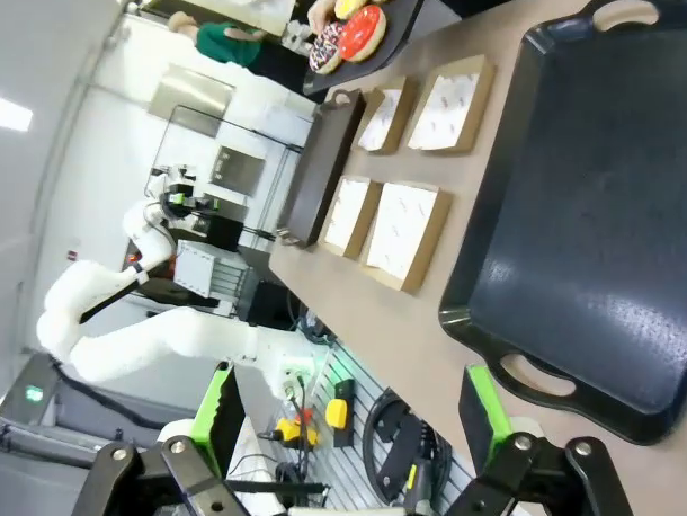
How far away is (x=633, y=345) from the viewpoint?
10.03 inches

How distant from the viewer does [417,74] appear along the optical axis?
70.1cm

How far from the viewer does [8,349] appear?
113.12 inches

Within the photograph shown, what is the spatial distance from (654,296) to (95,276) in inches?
42.95

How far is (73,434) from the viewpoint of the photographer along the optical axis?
3.539 meters

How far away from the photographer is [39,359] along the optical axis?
11.143ft

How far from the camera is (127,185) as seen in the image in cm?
363.5

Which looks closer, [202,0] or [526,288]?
[526,288]

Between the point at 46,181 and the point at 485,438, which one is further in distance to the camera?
the point at 46,181

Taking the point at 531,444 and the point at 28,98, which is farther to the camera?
the point at 28,98

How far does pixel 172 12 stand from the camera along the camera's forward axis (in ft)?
11.573

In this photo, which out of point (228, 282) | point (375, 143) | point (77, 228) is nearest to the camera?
point (375, 143)

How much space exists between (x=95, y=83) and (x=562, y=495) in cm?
446.5

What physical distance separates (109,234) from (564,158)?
164.08 inches

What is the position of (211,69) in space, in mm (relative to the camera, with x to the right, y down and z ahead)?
(-1362, -1953, 3763)

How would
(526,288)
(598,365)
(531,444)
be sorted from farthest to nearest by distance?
(526,288) > (598,365) > (531,444)

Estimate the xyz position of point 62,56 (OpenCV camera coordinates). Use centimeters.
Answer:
(-228.1, -165.0, 247.3)

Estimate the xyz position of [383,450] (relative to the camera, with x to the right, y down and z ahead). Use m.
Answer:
(0.075, 0.359, 0.705)

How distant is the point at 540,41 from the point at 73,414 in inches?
198.00

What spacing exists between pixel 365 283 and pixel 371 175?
216mm

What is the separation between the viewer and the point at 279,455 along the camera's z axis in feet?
3.262

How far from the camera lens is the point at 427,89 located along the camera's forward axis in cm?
61.0

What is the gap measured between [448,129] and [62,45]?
3.351 metres
